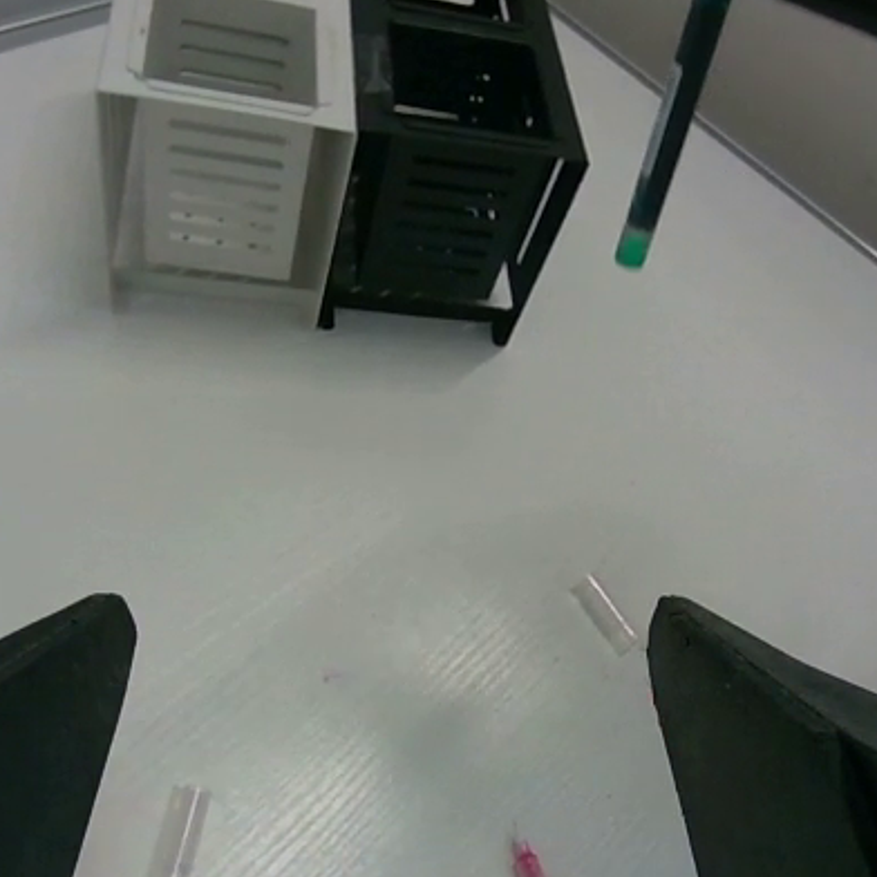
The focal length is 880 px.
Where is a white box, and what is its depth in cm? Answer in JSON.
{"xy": [227, 68], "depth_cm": 43.1}
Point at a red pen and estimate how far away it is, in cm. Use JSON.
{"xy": [526, 862], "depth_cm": 35.4}
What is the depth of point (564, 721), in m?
0.39
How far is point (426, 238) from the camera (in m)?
0.44
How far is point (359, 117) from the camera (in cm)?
37.8
